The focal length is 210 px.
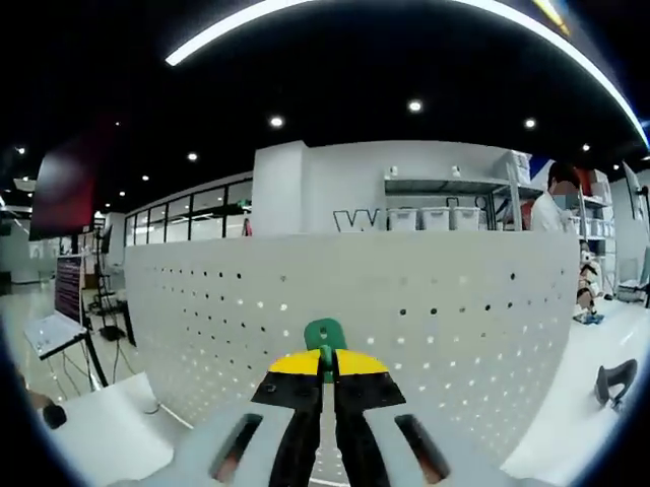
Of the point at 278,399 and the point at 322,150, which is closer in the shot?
the point at 278,399

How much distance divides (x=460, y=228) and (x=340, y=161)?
172.4 centimetres

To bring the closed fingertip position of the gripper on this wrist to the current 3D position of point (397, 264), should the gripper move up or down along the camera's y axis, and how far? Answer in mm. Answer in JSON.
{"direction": "up", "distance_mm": 45}

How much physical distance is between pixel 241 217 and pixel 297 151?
1634 mm

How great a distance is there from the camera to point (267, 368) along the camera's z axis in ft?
0.637

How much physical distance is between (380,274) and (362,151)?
2.818 m

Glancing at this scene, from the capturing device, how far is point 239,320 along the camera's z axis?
0.201m

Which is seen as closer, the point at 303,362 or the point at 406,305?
the point at 303,362

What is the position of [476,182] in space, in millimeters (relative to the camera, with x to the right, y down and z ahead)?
(1576, -735, 1805)

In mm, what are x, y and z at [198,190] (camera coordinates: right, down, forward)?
(-2747, -1283, 3798)

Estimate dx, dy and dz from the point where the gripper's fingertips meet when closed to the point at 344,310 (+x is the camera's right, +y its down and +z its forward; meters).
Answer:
(0.002, -0.006, 0.045)

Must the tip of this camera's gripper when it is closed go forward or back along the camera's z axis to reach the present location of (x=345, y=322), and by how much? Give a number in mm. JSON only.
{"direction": "forward", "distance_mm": 45}

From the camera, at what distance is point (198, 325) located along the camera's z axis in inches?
8.67

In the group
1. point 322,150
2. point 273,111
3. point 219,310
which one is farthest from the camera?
point 322,150

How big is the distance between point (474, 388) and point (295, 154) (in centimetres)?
286.0

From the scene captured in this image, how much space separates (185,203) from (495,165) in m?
5.724

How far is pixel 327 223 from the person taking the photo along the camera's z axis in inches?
106.50

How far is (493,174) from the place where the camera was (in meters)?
2.146

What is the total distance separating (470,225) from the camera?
1.767 metres

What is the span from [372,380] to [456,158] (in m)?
3.076

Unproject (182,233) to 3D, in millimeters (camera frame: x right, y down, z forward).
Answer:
(-3226, -377, 3923)

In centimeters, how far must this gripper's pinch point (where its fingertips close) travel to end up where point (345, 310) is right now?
4.5

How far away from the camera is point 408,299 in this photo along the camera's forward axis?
15.9cm

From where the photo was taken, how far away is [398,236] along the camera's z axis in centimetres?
16.2

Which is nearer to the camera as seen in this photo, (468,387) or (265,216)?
(468,387)

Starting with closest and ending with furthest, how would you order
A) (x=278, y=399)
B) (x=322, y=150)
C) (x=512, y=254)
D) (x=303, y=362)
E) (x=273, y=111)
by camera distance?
(x=278, y=399), (x=303, y=362), (x=512, y=254), (x=273, y=111), (x=322, y=150)

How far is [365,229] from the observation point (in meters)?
2.591
